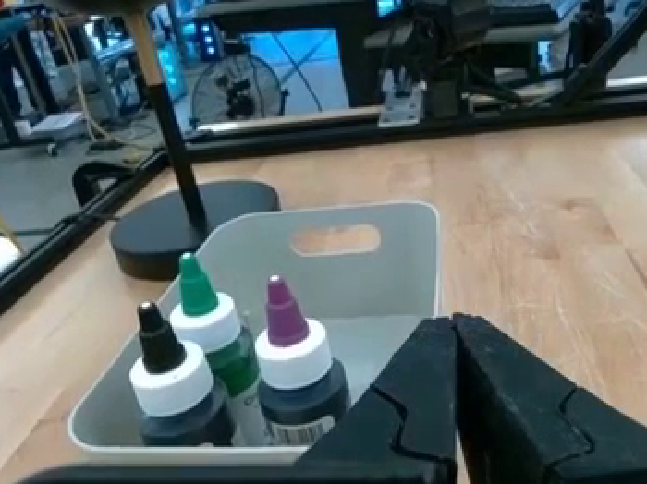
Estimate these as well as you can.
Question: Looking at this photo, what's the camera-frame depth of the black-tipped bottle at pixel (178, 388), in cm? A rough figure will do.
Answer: 21 cm

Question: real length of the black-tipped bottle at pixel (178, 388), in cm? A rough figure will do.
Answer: 5 cm

